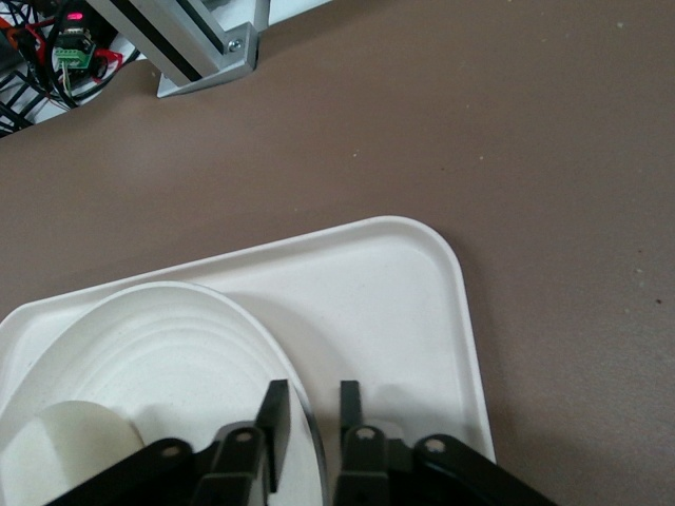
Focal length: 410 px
As far as I can tell, point [225, 150] is twenty-six centimetres from the camera.
Seen from the camera, point [116, 141] lies at a depth of thirty-one centimetres.
Given point [26, 327] and the tray near [401, 306], the farther one from the lens is point [26, 327].
The segment joining point [468, 416] and the tray near [401, 306] has a length of five centimetres.
In camera coordinates, point [254, 274] has a depth of twenty-one centimetres.
